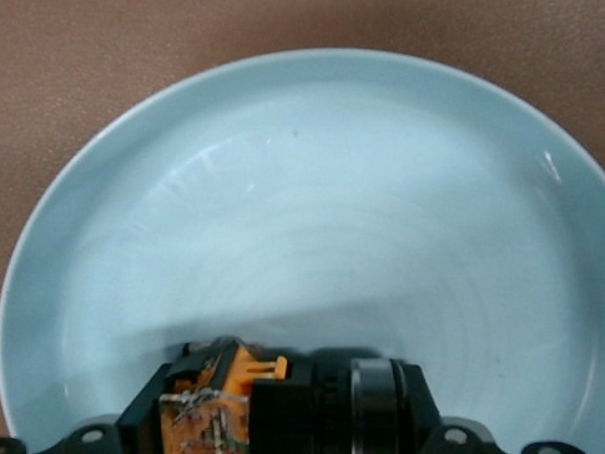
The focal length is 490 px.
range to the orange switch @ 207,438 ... 5 in
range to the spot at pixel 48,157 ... 6 in
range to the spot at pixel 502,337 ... 6 in
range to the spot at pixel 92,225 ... 5 in
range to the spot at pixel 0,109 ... 5 in
